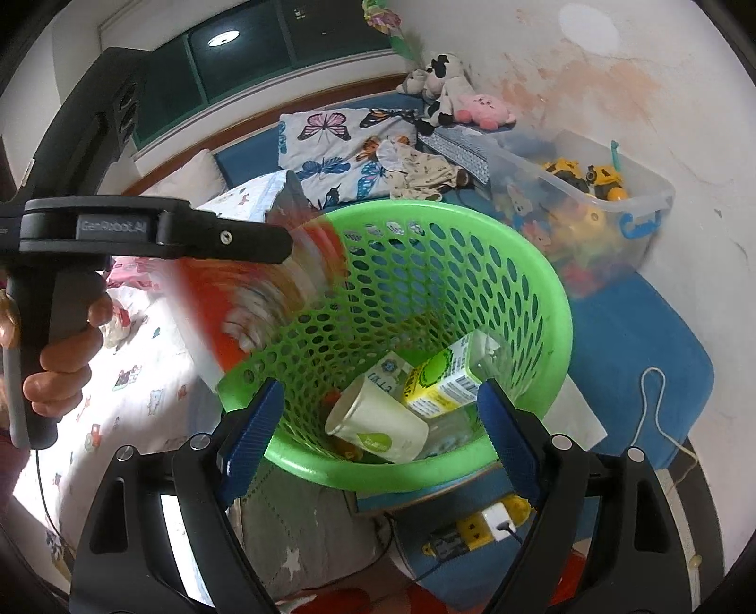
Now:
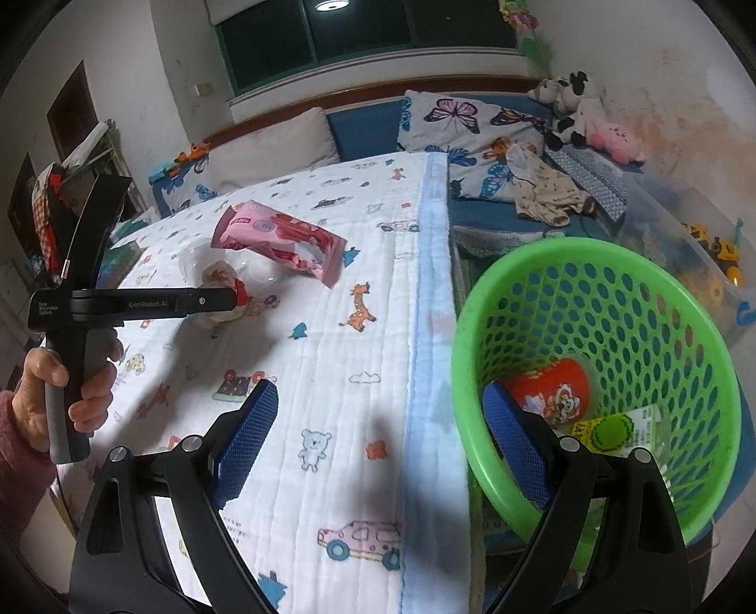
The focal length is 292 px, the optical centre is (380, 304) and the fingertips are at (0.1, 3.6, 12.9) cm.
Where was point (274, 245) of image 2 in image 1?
[137, 278]
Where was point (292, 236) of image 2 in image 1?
[146, 269]
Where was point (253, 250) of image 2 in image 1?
[128, 285]
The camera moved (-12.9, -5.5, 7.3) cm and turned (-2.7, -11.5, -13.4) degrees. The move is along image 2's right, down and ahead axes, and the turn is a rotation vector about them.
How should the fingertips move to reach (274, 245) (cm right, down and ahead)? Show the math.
Match in image 1: (137, 278)
Lens distortion: too large to triangulate
Estimated depth ~ 23.4 cm
Right of the camera ~ -9.0 cm
Down from the camera ~ -5.0 cm
Offset = (right, down, depth) - fingertips = (-9.0, -5.0, 23.4) - (0.1, 3.6, 12.9) = (-9.1, -8.6, 10.5) cm
If I closed now, would that point be between the fingertips? no
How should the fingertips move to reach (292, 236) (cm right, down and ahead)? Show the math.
Match in image 1: (146, 269)
Lens distortion: too large to triangulate
Estimated depth ~ 24.2 cm
Right of the camera ~ -7.6 cm
Down from the camera ~ -5.9 cm
Offset = (right, down, depth) - fingertips = (-7.6, -5.9, 24.2) - (0.1, 3.6, 12.9) = (-7.7, -9.5, 11.3) cm
If I closed now, would that point be between the fingertips? no
